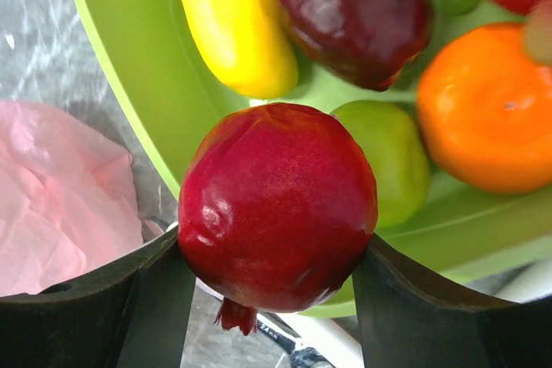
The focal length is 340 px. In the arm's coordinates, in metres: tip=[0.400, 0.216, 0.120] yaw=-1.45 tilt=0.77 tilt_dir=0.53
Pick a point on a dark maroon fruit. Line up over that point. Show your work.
Dark maroon fruit: at (358, 35)
Spot straight below the gripper: (276, 227)
Offset right in the image ~ 0.026 m
Offset up in the image ~ 0.088 m
Image right, in the arm's axes = (cos(yaw), sin(yaw)) = (cos(-1.45), sin(-1.45)) = (0.121, -0.993)
Image up, in the arm's axes = (-sin(yaw), cos(yaw)) = (0.993, 0.121)
Move = offset right * image right + offset up * image up = 0.026 * (0.121, -0.993) + 0.088 * (0.993, 0.121) = (0.091, -0.015) m
Target = tip + move = (0.400, 0.216) + (0.091, -0.015) = (0.491, 0.201) m
Length of the move = sqrt(0.091**2 + (-0.015)**2) = 0.092 m
Lined up before moving (within 0.02 m)? 0.092 >= 0.02, so no
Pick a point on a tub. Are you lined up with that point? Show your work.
Tub: at (133, 86)
Spot straight below the gripper: (276, 227)
Offset right in the image ~ -0.106 m
Offset up in the image ~ 0.068 m
Image right, in the arm's axes = (cos(yaw), sin(yaw)) = (cos(-1.45), sin(-1.45)) = (0.121, -0.993)
Image up, in the arm's axes = (-sin(yaw), cos(yaw)) = (0.993, 0.121)
Move = offset right * image right + offset up * image up = -0.106 * (0.121, -0.993) + 0.068 * (0.993, 0.121) = (0.055, 0.113) m
Target = tip + move = (0.400, 0.216) + (0.055, 0.113) = (0.455, 0.329) m
Length of the move = sqrt(0.055**2 + 0.113**2) = 0.126 m
Lined up (within 0.02 m)? 0.126 >= 0.02, so no
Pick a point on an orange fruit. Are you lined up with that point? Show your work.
Orange fruit: at (509, 109)
Spot straight below the gripper: (276, 227)
Offset right in the image ~ 0.094 m
Offset up in the image ~ 0.052 m
Image right, in the arm's axes = (cos(yaw), sin(yaw)) = (cos(-1.45), sin(-1.45)) = (0.121, -0.993)
Image up, in the arm's axes = (-sin(yaw), cos(yaw)) = (0.993, 0.121)
Move = offset right * image right + offset up * image up = 0.094 * (0.121, -0.993) + 0.052 * (0.993, 0.121) = (0.063, -0.087) m
Target = tip + move = (0.400, 0.216) + (0.063, -0.087) = (0.463, 0.129) m
Length of the move = sqrt(0.063**2 + (-0.087)**2) = 0.107 m
Lined up (within 0.02 m)? 0.107 >= 0.02, so no
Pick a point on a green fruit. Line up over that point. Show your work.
Green fruit: at (388, 151)
Spot straight below the gripper: (276, 227)
Offset right in the image ~ 0.042 m
Offset up in the image ~ 0.031 m
Image right, in the arm's axes = (cos(yaw), sin(yaw)) = (cos(-1.45), sin(-1.45)) = (0.121, -0.993)
Image up, in the arm's axes = (-sin(yaw), cos(yaw)) = (0.993, 0.121)
Move = offset right * image right + offset up * image up = 0.042 * (0.121, -0.993) + 0.031 * (0.993, 0.121) = (0.036, -0.038) m
Target = tip + move = (0.400, 0.216) + (0.036, -0.038) = (0.436, 0.178) m
Length of the move = sqrt(0.036**2 + (-0.038)**2) = 0.052 m
Lined up before moving (within 0.02 m)? 0.052 >= 0.02, so no
